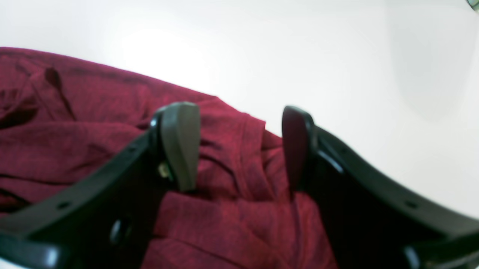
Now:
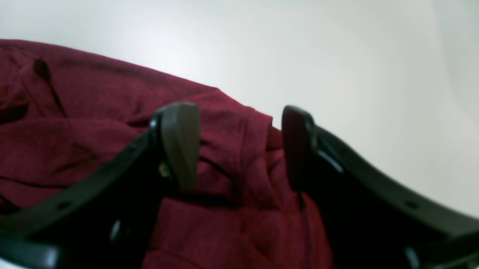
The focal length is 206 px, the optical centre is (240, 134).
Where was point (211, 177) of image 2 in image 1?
[214, 172]
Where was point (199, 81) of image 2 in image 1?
[199, 90]
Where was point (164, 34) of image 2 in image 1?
[168, 48]
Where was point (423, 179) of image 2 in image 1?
[389, 174]
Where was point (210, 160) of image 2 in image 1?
[214, 158]
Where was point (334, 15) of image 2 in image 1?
[315, 36]
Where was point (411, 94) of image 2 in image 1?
[379, 104]
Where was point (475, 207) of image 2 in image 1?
[432, 196]
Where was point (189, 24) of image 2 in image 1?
[190, 39]
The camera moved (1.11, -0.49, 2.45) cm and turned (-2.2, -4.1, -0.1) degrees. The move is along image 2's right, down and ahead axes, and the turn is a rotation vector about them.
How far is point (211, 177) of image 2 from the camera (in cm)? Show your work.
Match in image 1: (214, 172)
Lens distortion: small
Corrected for the turn = (214, 172) rotated by (2.2, 4.1, 0.1) degrees = (229, 164)
Shift in x = 229 − 211 = 18 px
Pixels from centre = 229 − 240 = -11 px
Depth = (focal length × move right − pixels from centre × move ahead) ÷ shift = (206 × 1.11 − (-11) × 2.45) ÷ 18 = (228.66 − (-26.95)) ÷ 18 = 255.61 ÷ 18 = 14.2 cm
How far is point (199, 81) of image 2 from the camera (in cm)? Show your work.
Match in image 1: (199, 90)
Lens distortion: small
Corrected for the turn = (199, 90) rotated by (2.2, 4.1, 0.1) degrees = (214, 82)
Shift in x = 214 − 199 = 15 px
Pixels from centre = 214 − 240 = -26 px
Depth = (focal length × move right − pixels from centre × move ahead) ÷ shift = (206 × 1.11 − (-26) × 2.45) ÷ 15 = (228.66 − (-63.7)) ÷ 15 = 292.36 ÷ 15 = 19.5 cm
